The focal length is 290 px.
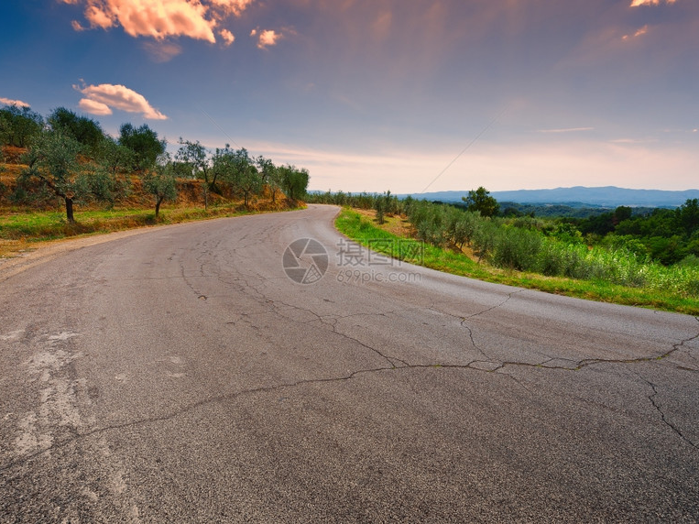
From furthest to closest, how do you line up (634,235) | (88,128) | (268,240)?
(634,235)
(88,128)
(268,240)

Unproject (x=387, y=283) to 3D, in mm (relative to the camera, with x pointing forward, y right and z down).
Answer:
(8202, 1094, 611)

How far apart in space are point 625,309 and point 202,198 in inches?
1878

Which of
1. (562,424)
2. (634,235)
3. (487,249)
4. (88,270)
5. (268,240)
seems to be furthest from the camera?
(634,235)

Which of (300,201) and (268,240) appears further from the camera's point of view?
(300,201)

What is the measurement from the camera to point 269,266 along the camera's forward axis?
9.93m

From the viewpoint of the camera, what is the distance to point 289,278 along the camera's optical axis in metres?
8.45

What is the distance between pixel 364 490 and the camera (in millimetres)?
2091

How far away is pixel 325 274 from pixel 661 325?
753cm

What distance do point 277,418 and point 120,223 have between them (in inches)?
886

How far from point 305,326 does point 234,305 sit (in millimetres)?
1885

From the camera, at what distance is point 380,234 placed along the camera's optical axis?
20.6 m

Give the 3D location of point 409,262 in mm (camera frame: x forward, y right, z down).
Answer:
(11519, 2409, 24)

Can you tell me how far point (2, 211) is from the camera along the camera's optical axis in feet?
81.0

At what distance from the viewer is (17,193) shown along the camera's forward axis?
17.8 metres

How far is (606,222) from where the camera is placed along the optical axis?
7498cm

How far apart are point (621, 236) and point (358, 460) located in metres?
69.0

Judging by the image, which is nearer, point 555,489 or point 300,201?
point 555,489

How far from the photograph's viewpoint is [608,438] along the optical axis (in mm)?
2617

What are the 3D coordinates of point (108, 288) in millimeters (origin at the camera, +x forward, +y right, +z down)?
(6844, -5568, 608)

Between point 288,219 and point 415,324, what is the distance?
86.8 feet

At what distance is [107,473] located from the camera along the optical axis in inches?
86.5

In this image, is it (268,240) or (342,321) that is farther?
(268,240)
